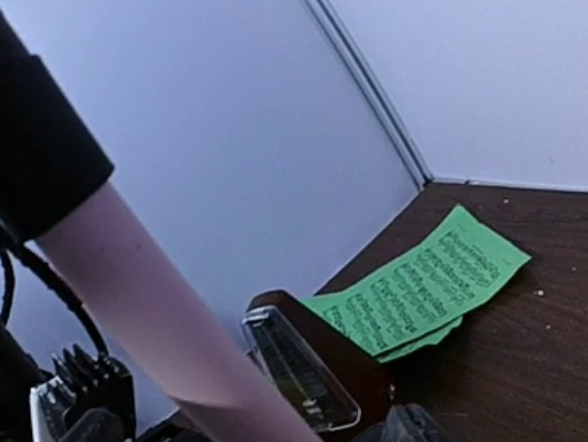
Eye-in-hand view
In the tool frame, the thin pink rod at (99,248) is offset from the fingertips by 3.7 centimeters left, 1.8 centimeters up and 4.0 centimeters forward.
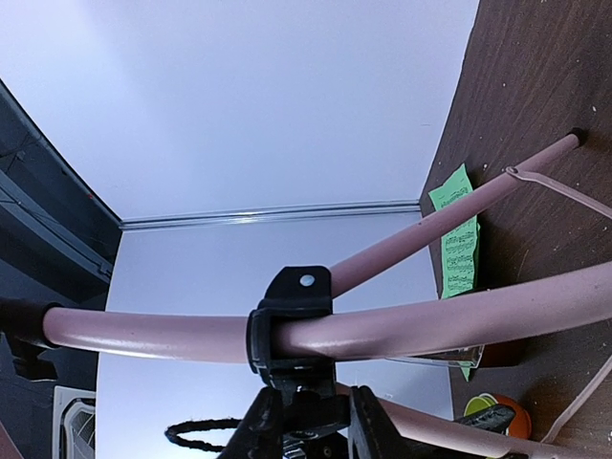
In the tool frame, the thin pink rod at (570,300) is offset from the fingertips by 7.3 centimeters right, 3.9 centimeters up and 0.6 centimeters back.
